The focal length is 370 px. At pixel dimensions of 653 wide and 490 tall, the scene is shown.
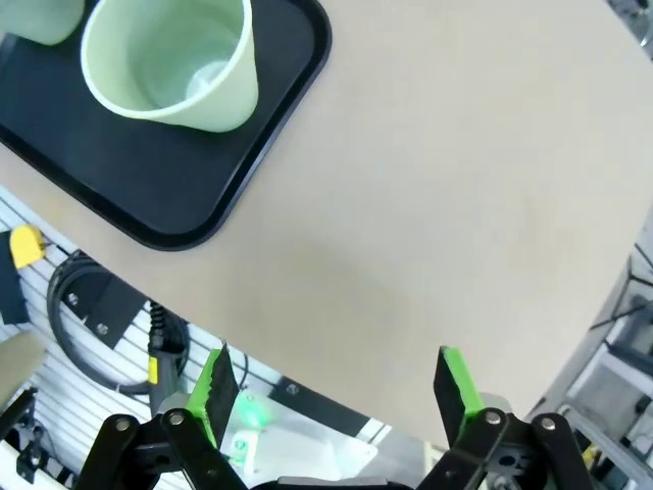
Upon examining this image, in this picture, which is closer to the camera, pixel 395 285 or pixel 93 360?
pixel 395 285

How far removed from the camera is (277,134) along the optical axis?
0.957ft

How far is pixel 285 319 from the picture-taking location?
33.6 centimetres

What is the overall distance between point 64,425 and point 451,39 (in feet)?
2.645

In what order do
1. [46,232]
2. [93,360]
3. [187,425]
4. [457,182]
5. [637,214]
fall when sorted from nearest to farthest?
1. [187,425]
2. [457,182]
3. [637,214]
4. [46,232]
5. [93,360]

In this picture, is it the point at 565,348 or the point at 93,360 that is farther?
the point at 93,360

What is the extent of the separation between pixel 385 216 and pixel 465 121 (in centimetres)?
11.9

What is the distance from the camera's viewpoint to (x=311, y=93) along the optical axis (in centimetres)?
29.8

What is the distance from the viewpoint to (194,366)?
483 mm

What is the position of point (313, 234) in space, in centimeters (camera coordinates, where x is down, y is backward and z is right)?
(-1.8, -32.3, -1.6)

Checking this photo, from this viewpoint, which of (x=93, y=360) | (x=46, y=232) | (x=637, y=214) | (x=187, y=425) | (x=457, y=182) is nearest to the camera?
(x=187, y=425)

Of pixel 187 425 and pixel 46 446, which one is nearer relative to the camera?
pixel 187 425

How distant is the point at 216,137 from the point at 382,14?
18.7 centimetres

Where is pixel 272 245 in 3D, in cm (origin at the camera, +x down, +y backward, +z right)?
(-0.8, -32.2, -5.1)

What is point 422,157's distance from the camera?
1.042 feet

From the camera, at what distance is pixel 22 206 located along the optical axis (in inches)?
16.24

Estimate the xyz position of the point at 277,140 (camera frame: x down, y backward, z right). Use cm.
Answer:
(-9.8, -30.3, -4.6)

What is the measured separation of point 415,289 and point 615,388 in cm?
197.3

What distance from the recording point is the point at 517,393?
0.379 metres

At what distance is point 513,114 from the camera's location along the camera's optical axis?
31.6 centimetres

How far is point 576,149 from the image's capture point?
0.330 metres

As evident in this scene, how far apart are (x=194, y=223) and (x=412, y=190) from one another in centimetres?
19.5

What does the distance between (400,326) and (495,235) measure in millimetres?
129
